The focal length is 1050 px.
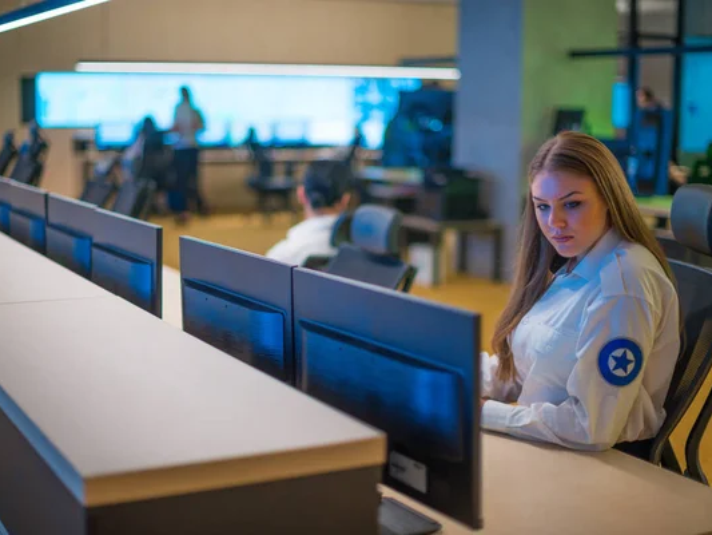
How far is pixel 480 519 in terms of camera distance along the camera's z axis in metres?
1.32

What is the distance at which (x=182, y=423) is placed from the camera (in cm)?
125

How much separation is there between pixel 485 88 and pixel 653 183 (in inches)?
65.7

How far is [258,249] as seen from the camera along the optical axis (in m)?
10.1

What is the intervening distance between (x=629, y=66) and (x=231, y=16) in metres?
6.65

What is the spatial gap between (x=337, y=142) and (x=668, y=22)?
5581 millimetres

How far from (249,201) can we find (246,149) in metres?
1.06

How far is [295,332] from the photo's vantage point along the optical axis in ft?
5.44

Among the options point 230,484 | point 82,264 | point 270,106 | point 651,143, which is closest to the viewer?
point 230,484

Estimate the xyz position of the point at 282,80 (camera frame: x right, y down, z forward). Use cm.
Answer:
(-102, -259, 1461)

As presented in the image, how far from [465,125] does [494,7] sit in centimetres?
94

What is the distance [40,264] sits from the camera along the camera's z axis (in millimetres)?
2700

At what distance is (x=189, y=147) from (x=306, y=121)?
2.48 metres

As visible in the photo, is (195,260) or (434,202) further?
(434,202)

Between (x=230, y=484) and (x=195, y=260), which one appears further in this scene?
(x=195, y=260)

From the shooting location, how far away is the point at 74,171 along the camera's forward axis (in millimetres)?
13002

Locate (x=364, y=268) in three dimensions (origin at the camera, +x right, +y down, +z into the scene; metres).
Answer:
(0.03, 0.00, 3.42)

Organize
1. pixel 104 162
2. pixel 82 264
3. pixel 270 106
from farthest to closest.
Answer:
1. pixel 270 106
2. pixel 104 162
3. pixel 82 264

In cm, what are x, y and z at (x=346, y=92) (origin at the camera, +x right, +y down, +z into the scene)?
(-13, -250, 1508)

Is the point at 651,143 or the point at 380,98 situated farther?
the point at 380,98

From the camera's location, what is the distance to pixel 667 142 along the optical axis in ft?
22.7

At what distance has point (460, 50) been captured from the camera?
8.37 metres

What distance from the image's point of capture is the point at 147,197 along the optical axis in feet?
17.4
